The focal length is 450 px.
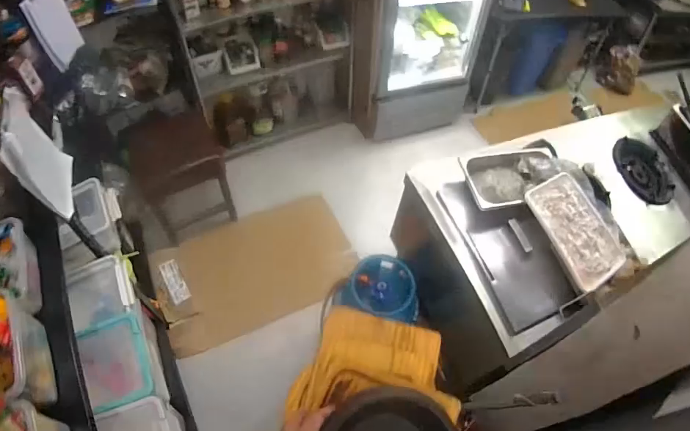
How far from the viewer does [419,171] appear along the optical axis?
4.099 feet

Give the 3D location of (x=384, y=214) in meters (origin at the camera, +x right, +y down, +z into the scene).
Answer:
(0.184, -0.007, 2.122)

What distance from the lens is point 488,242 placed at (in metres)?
1.14

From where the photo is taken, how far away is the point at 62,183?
909 millimetres

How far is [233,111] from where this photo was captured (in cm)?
204.1

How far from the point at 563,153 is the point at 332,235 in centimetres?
106.5

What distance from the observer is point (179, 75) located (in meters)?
1.75

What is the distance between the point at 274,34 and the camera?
1920 mm

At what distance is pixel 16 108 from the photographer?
0.78 m

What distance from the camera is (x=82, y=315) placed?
3.503 feet

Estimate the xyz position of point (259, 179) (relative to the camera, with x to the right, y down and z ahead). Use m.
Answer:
(-0.382, -0.167, 2.031)

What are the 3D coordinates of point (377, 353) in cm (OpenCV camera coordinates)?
(4.1, 16.3, 52.3)

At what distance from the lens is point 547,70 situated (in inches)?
97.34
